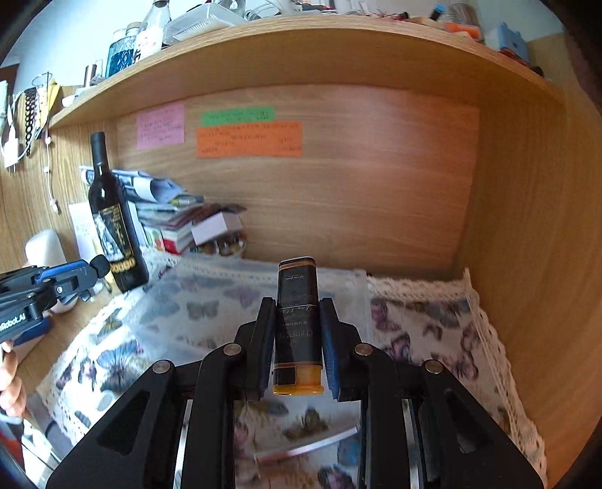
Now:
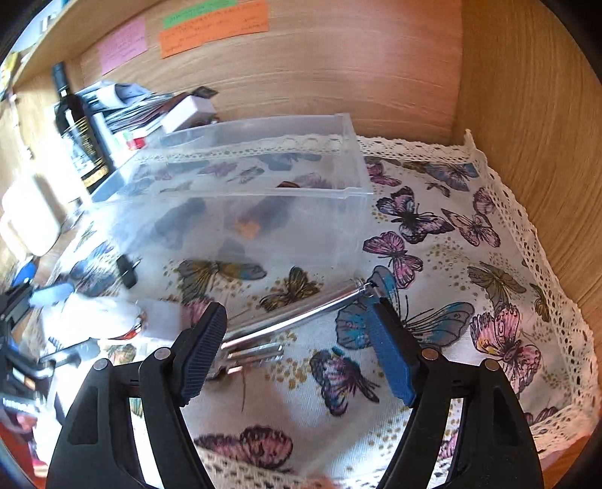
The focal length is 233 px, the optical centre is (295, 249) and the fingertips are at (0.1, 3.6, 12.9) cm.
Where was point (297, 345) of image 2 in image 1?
[309, 463]
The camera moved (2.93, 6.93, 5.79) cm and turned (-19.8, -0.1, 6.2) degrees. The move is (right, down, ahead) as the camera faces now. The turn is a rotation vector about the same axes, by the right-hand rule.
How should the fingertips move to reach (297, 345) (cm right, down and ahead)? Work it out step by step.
In image 1: (309, 463)
Lens distortion: too large to triangulate
Depth by eye: about 14.0 cm
Right of the camera: about 0.1 cm
Down from the camera: about 6.2 cm
Offset = (right, down, depth) - fingertips = (0.1, 6.2, 14.0) - (0.1, 3.6, 12.9) = (0.0, 2.6, 1.1) cm
Between the fingers? no
